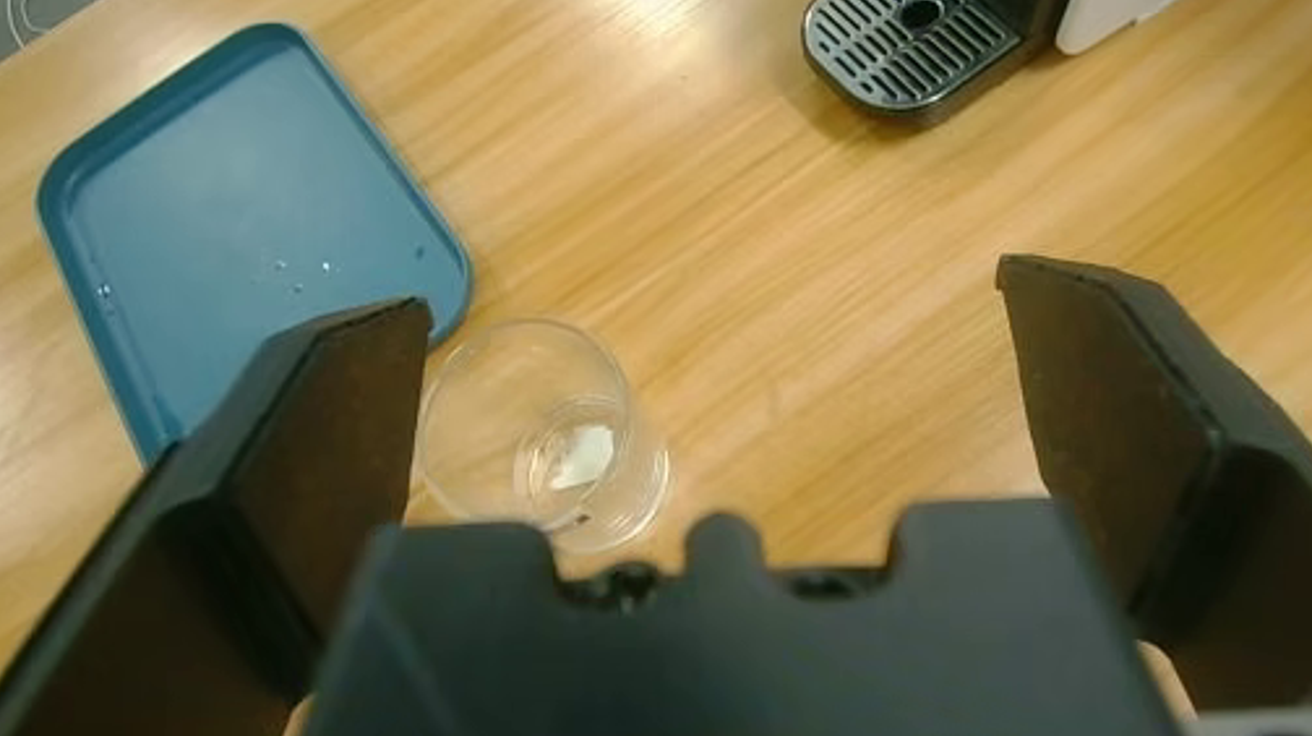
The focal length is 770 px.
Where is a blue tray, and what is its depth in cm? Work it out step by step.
Pixel: (238, 207)
Opposite edges: (75, 298), (399, 160)
Size in the image = √((399 − 75)² + (298 − 160)²) = 352 px
Actual size ≈ 17.6 cm
Depth = focal length × actual size / size in the image = 770 × 17.6 / 352 = 38.5 cm
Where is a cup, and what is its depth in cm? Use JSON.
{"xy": [533, 434], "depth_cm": 33.6}
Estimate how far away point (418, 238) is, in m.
0.378
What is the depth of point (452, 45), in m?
0.422
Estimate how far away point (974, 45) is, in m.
0.346
